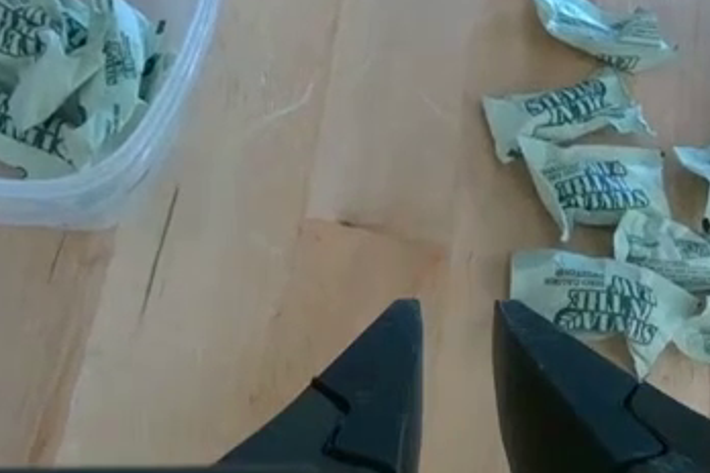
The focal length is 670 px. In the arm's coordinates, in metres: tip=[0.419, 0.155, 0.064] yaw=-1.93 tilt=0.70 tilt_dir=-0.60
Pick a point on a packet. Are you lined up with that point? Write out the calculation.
Packet: pixel (555, 115)
Going straight down, the gripper lands at: (390, 380)
Offset right in the image: about 0.048 m
Offset up in the image: about 0.079 m
Image right, in the arm's axes = (cos(yaw), sin(yaw)) = (cos(-1.93), sin(-1.93)) = (-0.352, -0.936)
Image up, in the arm's axes = (-sin(yaw), cos(yaw)) = (0.936, -0.352)
Move = offset right * image right + offset up * image up = 0.048 * (-0.352, -0.936) + 0.079 * (0.936, -0.352) = (0.057, -0.073) m
New position = tip + move = (0.419, 0.155) + (0.057, -0.073) = (0.476, 0.082) m
Length of the move = sqrt(0.057^2 + (-0.073)^2) = 0.093 m
Lined up (within 0.02 m)? 0.093 >= 0.02, so no
